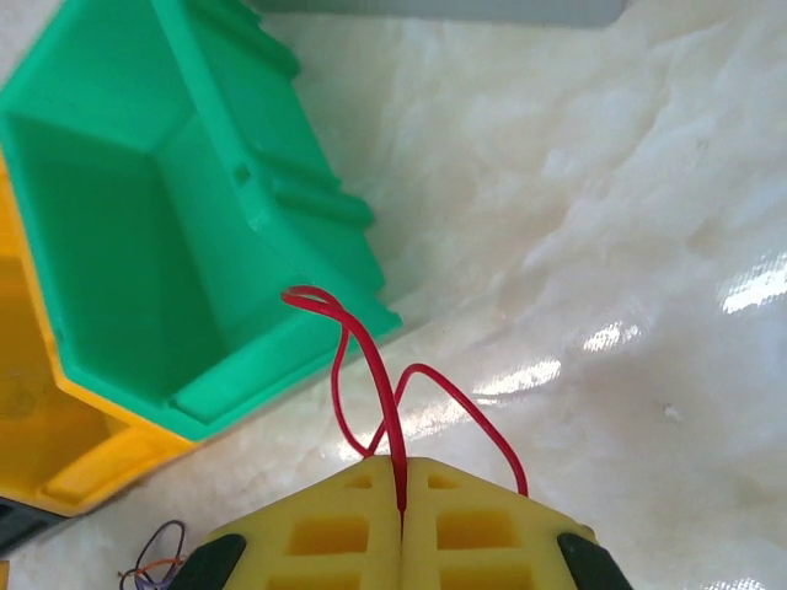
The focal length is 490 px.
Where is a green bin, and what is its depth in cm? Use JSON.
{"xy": [178, 193], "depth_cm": 27.4}
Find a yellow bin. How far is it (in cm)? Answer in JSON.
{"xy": [71, 448], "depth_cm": 28.4}
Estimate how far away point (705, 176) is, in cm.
15.8
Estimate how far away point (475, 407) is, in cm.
19.5
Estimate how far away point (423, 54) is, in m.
0.207
